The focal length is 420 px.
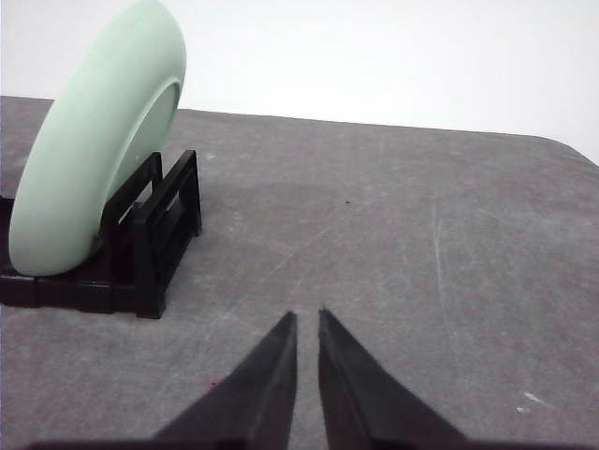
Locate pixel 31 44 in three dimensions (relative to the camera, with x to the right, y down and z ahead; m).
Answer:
(-0.431, -0.279, 0.660)

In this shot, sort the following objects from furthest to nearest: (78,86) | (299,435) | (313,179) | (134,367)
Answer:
(313,179) → (134,367) → (299,435) → (78,86)

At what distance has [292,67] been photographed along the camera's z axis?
672mm

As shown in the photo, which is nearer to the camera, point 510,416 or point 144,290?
point 510,416

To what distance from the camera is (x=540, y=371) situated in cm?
27.8

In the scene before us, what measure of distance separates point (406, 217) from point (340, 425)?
37.3 centimetres

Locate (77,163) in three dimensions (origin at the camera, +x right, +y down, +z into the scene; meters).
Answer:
(-0.116, -0.030, 0.214)

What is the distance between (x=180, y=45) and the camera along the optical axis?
0.924 feet

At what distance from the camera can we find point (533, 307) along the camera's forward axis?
1.093ft

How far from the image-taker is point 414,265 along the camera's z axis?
369 millimetres

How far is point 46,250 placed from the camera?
235 millimetres

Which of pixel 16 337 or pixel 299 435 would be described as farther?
pixel 16 337

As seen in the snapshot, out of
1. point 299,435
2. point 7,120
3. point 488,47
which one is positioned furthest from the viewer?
point 488,47

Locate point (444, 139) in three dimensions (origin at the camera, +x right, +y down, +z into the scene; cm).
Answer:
(21.6, -13.4, 67.1)

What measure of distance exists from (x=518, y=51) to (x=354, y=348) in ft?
2.300

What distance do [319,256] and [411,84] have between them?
1.408ft

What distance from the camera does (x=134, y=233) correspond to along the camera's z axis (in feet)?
0.851

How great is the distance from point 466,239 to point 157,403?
30.8 centimetres

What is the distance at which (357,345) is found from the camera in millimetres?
102

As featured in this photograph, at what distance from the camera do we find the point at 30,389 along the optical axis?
0.782ft

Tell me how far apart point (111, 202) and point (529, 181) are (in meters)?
0.499

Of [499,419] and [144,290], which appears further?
[144,290]

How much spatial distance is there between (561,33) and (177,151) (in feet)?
1.938
